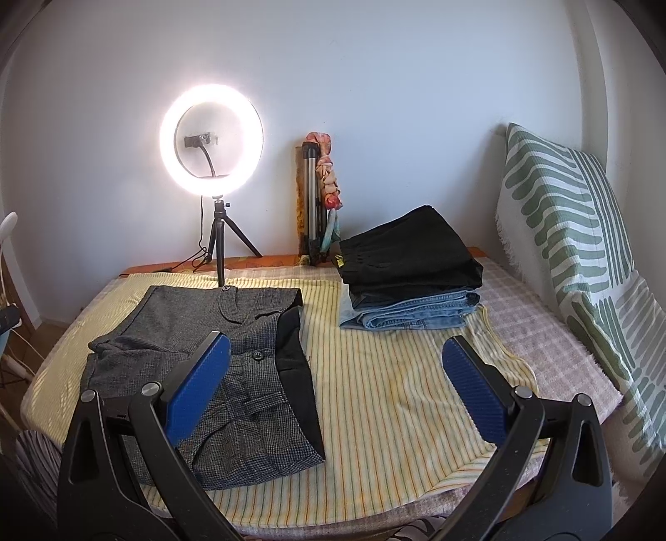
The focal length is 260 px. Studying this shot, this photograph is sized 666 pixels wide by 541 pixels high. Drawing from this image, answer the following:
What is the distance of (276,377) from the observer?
30.3cm

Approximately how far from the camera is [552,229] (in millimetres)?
460

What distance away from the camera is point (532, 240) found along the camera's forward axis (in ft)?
1.719

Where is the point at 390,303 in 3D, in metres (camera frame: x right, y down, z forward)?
(0.093, 0.065, 0.428)

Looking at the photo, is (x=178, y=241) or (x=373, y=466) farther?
(x=178, y=241)

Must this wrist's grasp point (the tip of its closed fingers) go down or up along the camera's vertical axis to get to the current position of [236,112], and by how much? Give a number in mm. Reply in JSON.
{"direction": "up", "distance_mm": 346}

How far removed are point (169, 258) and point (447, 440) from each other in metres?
0.842

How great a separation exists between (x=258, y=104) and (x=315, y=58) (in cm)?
18.0

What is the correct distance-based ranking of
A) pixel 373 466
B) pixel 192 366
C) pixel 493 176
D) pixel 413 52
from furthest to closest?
pixel 493 176 → pixel 413 52 → pixel 373 466 → pixel 192 366

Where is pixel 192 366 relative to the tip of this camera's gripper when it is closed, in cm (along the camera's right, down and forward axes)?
(-5.3, 0.1, -5.1)

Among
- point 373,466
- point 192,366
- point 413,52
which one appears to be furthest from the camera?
point 413,52

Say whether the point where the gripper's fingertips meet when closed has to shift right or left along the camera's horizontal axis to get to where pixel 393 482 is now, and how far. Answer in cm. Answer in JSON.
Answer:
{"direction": "right", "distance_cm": 6.2}

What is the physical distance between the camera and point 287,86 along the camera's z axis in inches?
19.68

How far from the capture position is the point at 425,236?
0.484m

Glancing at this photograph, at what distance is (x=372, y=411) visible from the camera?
288 mm

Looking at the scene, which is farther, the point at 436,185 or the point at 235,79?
the point at 436,185

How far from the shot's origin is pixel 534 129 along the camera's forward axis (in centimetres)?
56.5

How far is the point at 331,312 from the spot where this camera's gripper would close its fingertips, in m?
0.351

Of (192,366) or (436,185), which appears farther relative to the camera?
(436,185)

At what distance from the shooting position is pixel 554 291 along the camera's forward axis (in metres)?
0.446

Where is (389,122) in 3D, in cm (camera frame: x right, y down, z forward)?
(13.5, -35.6, 56.4)

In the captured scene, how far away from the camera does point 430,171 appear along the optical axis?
2.081 ft

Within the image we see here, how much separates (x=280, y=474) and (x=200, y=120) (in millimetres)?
712

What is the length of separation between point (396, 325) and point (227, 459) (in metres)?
0.335

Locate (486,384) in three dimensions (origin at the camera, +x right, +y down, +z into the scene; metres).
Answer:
(0.052, 0.041, 0.070)

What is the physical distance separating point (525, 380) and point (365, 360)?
261mm

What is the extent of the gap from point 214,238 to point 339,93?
0.487 metres
